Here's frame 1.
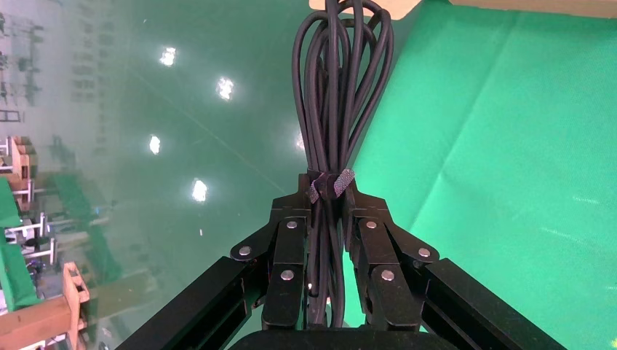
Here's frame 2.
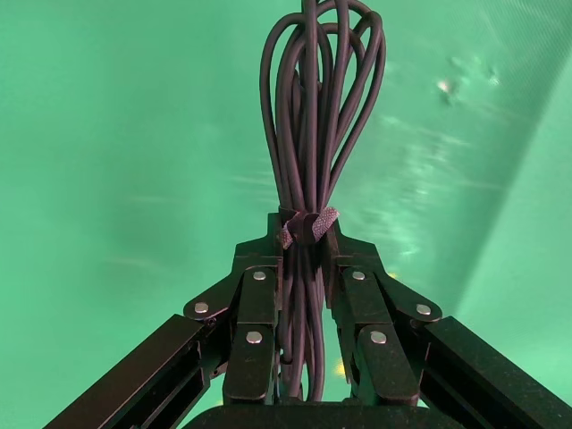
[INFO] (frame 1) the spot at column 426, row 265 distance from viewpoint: 99 millimetres
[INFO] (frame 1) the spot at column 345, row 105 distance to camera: 148 millimetres
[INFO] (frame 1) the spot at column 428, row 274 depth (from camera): 98 millimetres
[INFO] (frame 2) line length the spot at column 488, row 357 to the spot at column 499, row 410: 11 millimetres
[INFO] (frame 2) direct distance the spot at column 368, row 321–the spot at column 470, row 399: 27 millimetres
